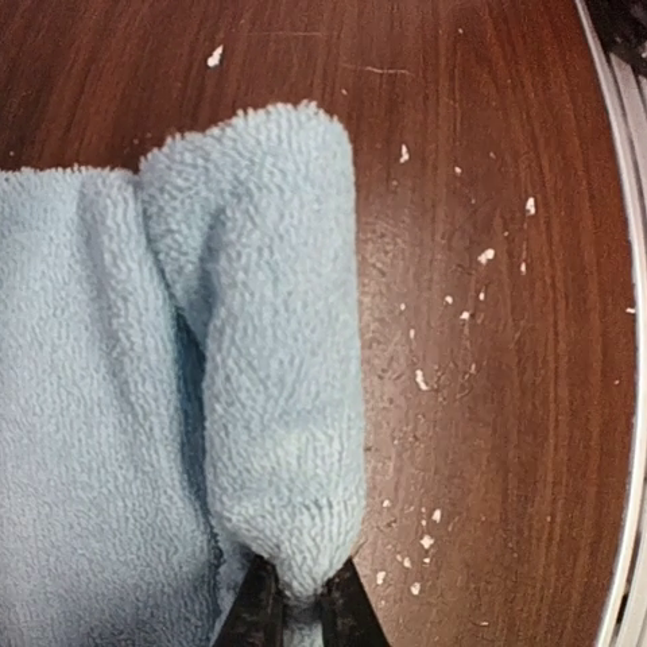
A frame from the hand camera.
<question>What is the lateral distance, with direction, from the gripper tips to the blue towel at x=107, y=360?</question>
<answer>left by 0.040m</answer>
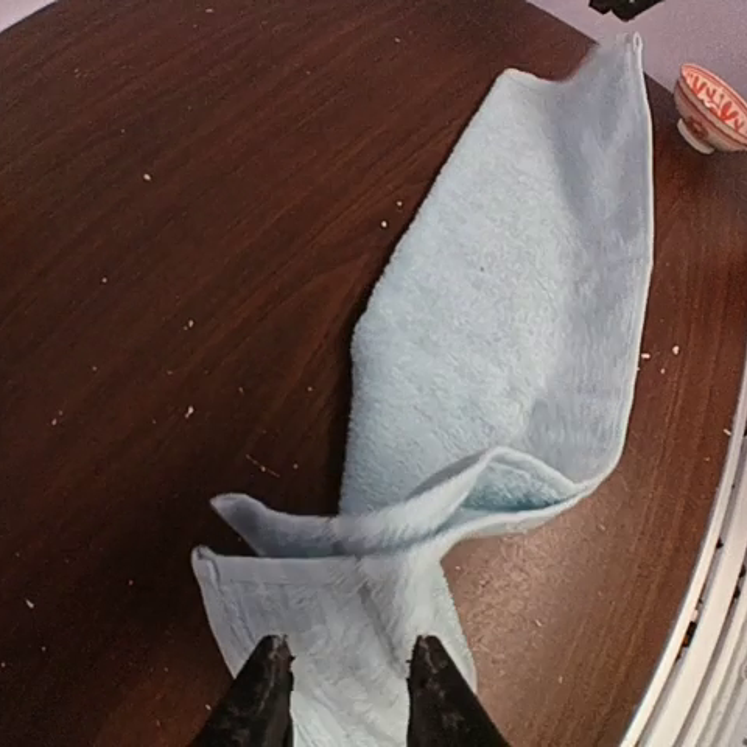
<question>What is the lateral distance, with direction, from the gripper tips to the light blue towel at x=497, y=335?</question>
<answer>right by 0.082m</answer>
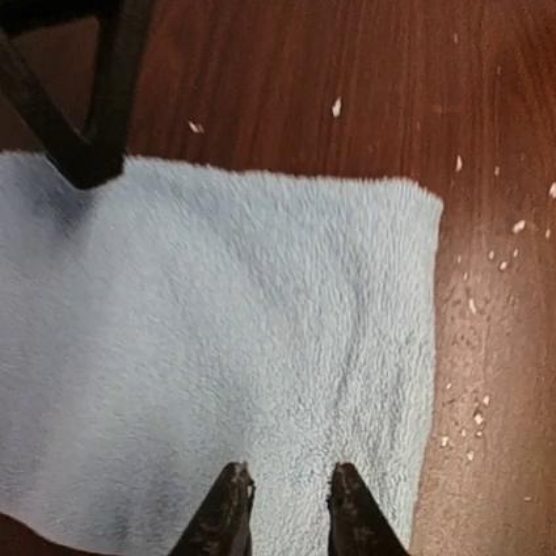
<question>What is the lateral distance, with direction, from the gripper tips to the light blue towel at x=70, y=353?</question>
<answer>left by 0.084m</answer>
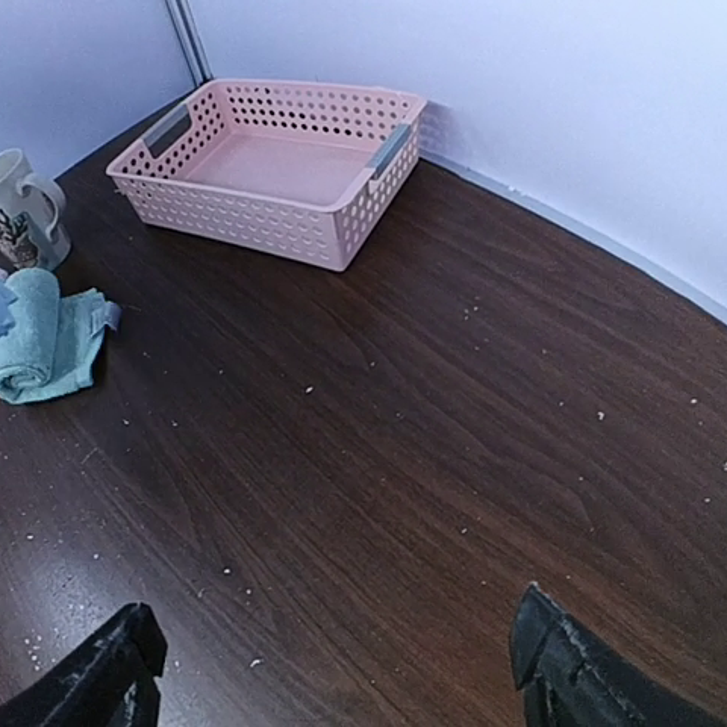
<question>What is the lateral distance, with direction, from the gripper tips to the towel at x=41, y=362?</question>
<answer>left by 0.267m</answer>
